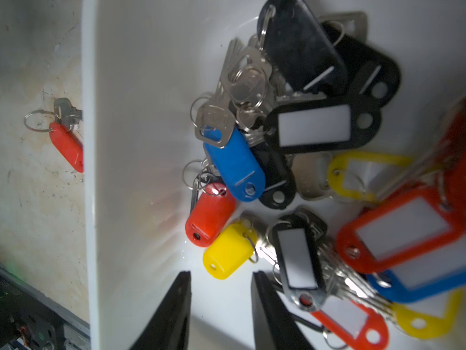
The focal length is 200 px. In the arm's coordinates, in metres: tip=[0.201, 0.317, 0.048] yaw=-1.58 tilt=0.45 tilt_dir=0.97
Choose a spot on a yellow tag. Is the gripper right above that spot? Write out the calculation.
Yellow tag: pixel (226, 250)
Spot straight below the gripper: (230, 251)
Offset right in the picture ≈ -0.003 m
Offset up in the picture ≈ 0.000 m
Picture right, in the arm's axes = (cos(yaw), sin(yaw)) = (cos(-1.58), sin(-1.58)) = (-0.009, -1.000)
Picture up, in the arm's axes = (-sin(yaw), cos(yaw)) = (1.000, -0.009)
Move = offset right * picture right + offset up * picture up = -0.003 * (-0.009, -1.000) + 0.000 * (1.000, -0.009) = (0.000, 0.003) m
New position = tip + move = (0.201, 0.317) + (0.000, 0.003) = (0.201, 0.320) m
Distance to move = sqrt(0.000^2 + 0.003^2) = 0.003 m
Lined up (within 0.02 m)? 0.003 < 0.02, so yes
